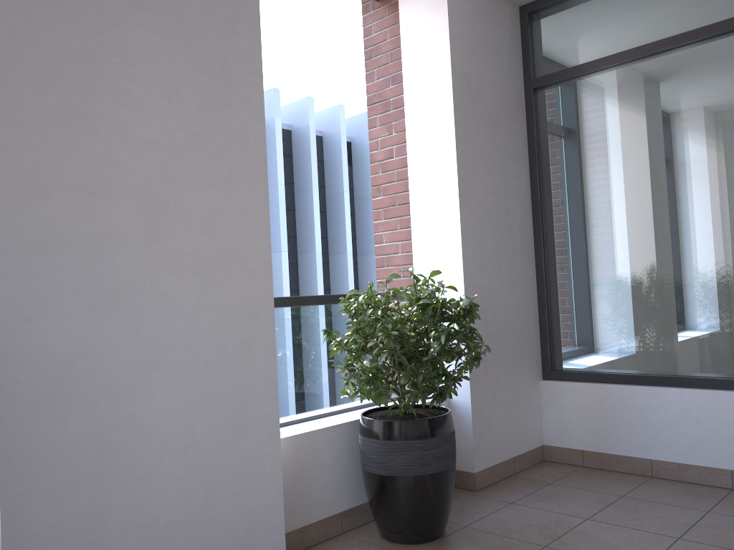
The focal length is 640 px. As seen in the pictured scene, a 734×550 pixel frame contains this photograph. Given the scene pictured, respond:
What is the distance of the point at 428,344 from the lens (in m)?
3.05

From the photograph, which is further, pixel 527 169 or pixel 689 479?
pixel 527 169

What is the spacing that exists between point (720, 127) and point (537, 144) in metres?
1.05

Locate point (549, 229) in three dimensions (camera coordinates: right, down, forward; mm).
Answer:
(1147, -286, 3997)

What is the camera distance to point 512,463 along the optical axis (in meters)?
3.71

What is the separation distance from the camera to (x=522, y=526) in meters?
2.89

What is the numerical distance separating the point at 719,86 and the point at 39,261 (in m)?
3.30

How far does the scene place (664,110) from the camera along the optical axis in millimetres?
3509

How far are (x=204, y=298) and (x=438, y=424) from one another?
114cm

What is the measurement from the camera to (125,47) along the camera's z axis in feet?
7.07

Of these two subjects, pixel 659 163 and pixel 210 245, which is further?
pixel 659 163

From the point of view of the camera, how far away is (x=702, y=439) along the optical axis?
3.34 m

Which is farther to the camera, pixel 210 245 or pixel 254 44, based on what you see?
pixel 254 44

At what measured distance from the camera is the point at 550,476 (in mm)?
3634

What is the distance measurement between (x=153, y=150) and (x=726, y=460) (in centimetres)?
311

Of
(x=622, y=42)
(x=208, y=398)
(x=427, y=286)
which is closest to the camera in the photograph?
(x=208, y=398)

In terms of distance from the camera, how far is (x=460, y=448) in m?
3.50

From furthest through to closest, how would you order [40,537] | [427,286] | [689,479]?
[689,479] → [427,286] → [40,537]

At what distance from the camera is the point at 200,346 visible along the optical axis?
7.50 ft

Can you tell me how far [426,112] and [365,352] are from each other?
1.57 m

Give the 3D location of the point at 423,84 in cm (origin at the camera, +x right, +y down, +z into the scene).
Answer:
(33, -110, 365)

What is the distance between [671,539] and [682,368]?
1.10 metres

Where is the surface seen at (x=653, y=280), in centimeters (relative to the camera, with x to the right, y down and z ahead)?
(161, 3, 356)
